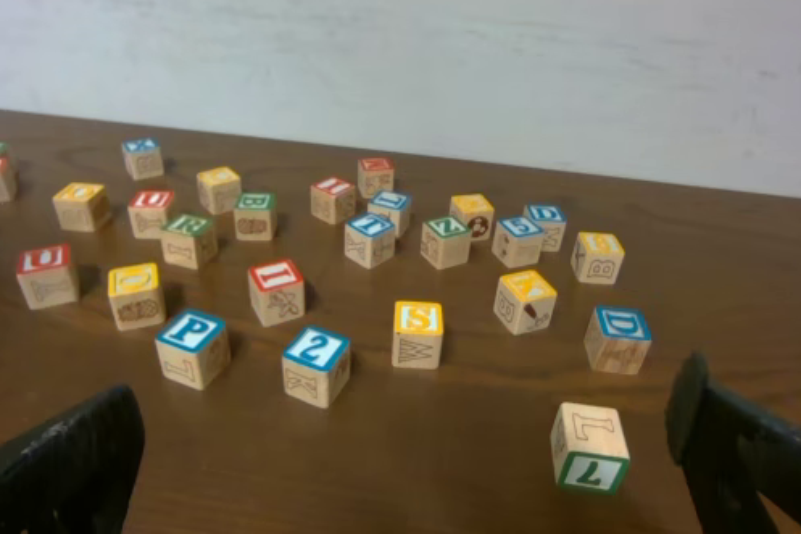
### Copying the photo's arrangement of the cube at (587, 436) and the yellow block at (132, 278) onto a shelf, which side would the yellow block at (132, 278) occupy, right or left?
Left

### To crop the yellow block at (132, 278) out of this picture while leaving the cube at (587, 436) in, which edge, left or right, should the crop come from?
Left

